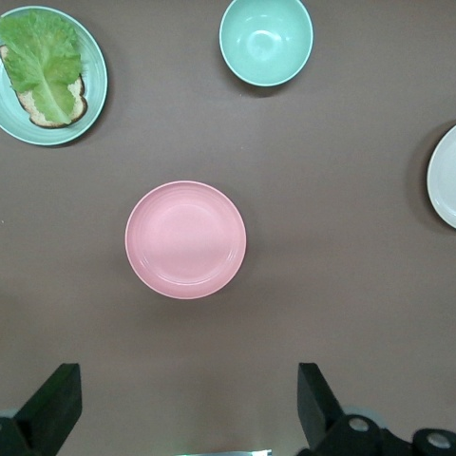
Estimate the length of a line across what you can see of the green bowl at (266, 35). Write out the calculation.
Physical size: about 13.5 cm
Edges: (219, 43), (312, 43)
Size in pixels = 312 - 219 = 93 px
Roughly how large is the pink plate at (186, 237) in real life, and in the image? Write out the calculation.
Physical size: about 19.7 cm
Edges: (125, 239), (245, 239)
Size in pixels = 245 - 125 = 120 px
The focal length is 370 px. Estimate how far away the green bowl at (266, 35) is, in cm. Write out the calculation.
Distance from the camera = focal length * physical size / size in pixels = 370 * 13.5 / 93 = 53.7 cm
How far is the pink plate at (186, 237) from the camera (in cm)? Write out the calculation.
Distance from the camera = focal length * physical size / size in pixels = 370 * 19.7 / 120 = 60.7 cm
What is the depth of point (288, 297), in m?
0.649
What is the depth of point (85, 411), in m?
0.682
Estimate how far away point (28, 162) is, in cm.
60.0
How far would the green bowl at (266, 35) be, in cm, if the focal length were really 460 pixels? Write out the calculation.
Distance from the camera = focal length * physical size / size in pixels = 460 * 13.5 / 93 = 66.8 cm
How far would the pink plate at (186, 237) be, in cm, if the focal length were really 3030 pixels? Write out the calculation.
Distance from the camera = focal length * physical size / size in pixels = 3030 * 19.7 / 120 = 497.4 cm
